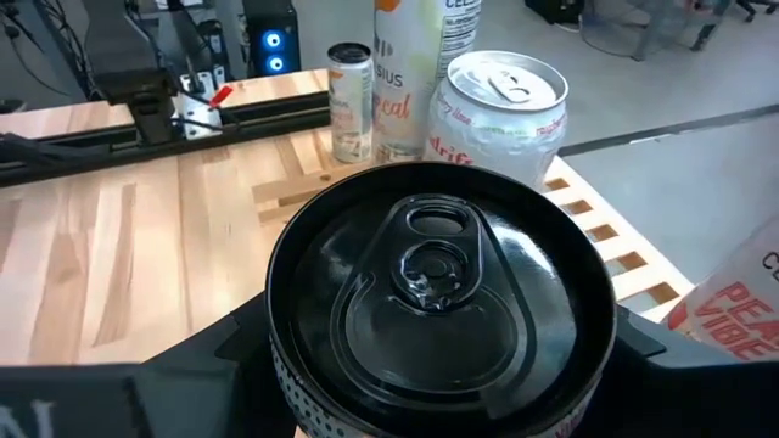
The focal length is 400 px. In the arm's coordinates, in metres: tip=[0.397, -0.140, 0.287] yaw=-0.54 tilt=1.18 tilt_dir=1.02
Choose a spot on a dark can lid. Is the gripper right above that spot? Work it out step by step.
Dark can lid: at (440, 292)
Going straight down, the gripper lands at: (424, 282)
Error right in the image ≈ -0.002 m
Error up in the image ≈ -0.023 m
Image right, in the arm's axes = (cos(yaw), sin(yaw)) = (cos(-0.54), sin(-0.54)) = (0.858, -0.514)
Image up, in the arm's axes = (-sin(yaw), cos(yaw)) = (0.514, 0.858)
Move = error right × image right + error up × image up = -0.002 × (0.858, -0.514) + (-0.023) × (0.514, 0.858) = (-0.014, -0.019) m
Target = tip + move = (0.397, -0.140) + (-0.014, -0.019) = (0.383, -0.159) m
Distance to move = √((-0.014)² + (-0.019)²) = 0.024 m
Lined up (within 0.02 m)? 0.024 ≥ 0.02, so no
